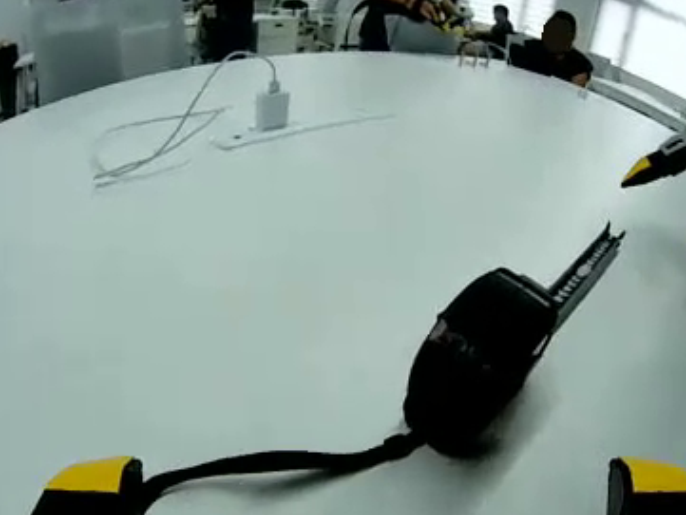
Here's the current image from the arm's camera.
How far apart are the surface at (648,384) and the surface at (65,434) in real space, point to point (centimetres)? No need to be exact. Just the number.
38

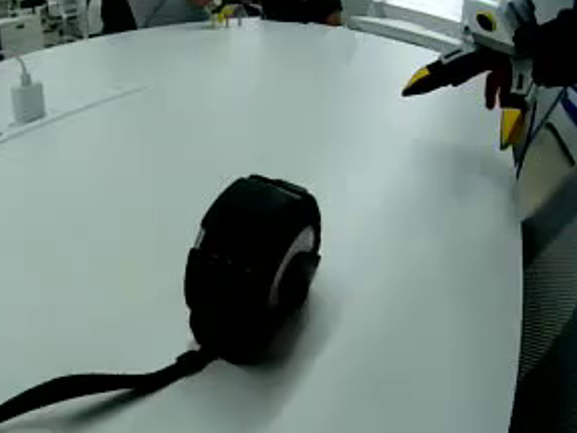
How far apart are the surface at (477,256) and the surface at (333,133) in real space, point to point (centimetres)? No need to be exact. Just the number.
26

